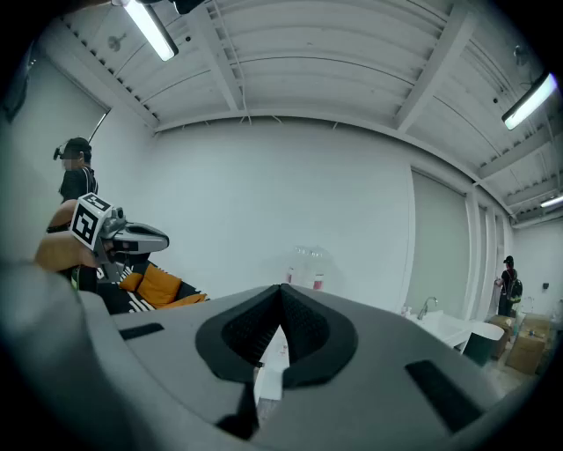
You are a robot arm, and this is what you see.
Judge whether point <317, 253> lies more than 60 inches away from the camera. Return a boolean.
=> false
Judge whether point <365, 263> lies more than 54 inches away from the camera. Return a boolean.
=> false
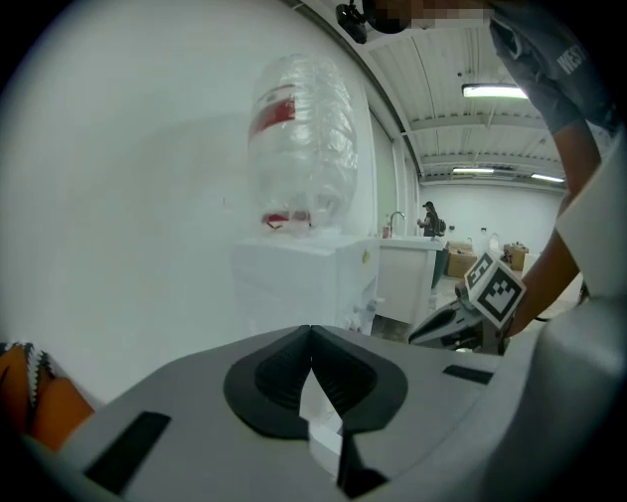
Judge whether point <434, 159> lies more than 260 inches away from the camera. Return a boolean.
=> false
Judge whether point <247, 222> lies more than 26 inches away from the camera. Return a boolean.
=> false
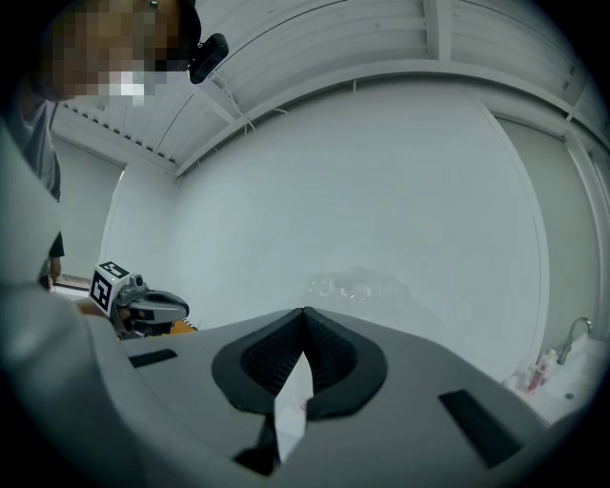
Judge whether point <402, 230> lies more than 9.4 inches away from the camera. Return a boolean.
=> true
Judge whether point <223, 132> lies more than 79 inches away from the camera. Return a boolean.
=> false
